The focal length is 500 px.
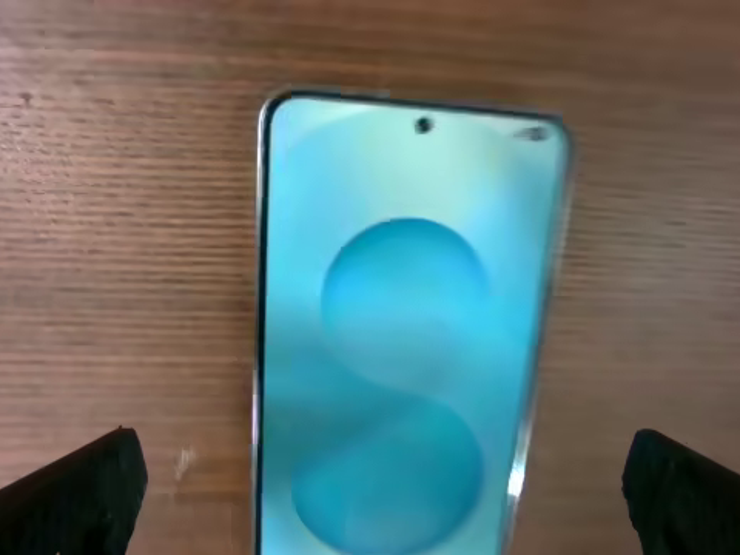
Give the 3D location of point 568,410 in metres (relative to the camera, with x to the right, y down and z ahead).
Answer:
(0.058, 0.039, 0.143)

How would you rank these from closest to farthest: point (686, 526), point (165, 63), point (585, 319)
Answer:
point (686, 526)
point (165, 63)
point (585, 319)

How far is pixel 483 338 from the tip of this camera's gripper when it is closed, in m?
0.040

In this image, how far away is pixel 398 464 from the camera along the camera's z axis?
125 millimetres

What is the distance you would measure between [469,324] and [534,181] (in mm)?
37

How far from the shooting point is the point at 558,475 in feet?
0.486

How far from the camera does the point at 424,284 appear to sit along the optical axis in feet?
0.380

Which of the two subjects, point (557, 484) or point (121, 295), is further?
point (557, 484)

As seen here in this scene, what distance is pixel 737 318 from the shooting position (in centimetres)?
14.1

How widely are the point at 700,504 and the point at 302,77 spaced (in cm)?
11.2

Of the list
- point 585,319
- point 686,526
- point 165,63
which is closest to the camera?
point 686,526

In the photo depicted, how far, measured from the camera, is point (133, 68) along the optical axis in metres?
0.112

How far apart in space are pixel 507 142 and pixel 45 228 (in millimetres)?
109

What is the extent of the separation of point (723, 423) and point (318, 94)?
154 mm

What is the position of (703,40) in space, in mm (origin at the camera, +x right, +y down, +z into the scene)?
(84, -60, 122)

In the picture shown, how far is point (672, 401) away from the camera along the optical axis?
0.146 meters

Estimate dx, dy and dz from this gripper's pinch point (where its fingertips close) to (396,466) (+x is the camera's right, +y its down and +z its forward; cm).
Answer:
(0.4, 1.3, 3.0)

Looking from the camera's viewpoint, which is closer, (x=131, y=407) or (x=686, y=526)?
(x=686, y=526)

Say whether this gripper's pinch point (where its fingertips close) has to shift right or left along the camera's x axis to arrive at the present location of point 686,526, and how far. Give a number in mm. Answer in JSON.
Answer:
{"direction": "right", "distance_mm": 47}

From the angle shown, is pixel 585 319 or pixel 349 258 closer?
pixel 349 258

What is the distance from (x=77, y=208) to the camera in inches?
4.66

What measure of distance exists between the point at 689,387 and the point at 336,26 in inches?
5.55

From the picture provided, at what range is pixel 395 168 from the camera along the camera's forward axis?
0.111 meters

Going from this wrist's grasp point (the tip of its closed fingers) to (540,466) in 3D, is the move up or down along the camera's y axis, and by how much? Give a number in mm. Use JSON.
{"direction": "down", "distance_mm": 22}

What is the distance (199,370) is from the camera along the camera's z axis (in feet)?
0.426

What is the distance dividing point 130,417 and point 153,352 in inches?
0.75

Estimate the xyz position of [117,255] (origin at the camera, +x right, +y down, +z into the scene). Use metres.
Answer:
(-0.060, -0.005, 0.121)
